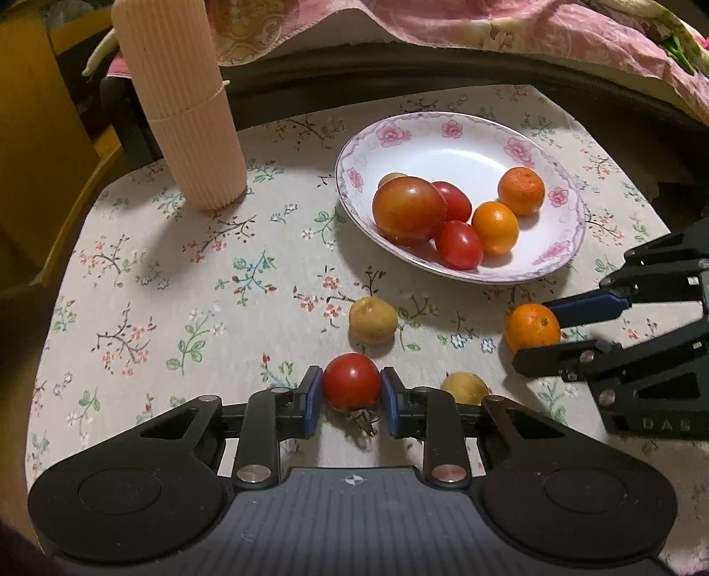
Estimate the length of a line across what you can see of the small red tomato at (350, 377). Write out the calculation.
True size ≈ 2.6 cm
Endpoints: (346, 353), (357, 409)
Size in the image = √((357 − 346)² + (409 − 353)²) = 57 px
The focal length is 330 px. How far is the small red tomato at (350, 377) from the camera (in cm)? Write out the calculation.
Depth = focal length × true size / size in the image = 330 × 2.6 / 57 = 15.1 cm
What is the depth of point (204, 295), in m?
0.206
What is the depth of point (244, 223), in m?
0.241
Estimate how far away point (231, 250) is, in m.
0.225
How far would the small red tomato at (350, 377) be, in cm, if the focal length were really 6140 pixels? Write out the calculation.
Depth = focal length × true size / size in the image = 6140 × 2.6 / 57 = 280.1 cm
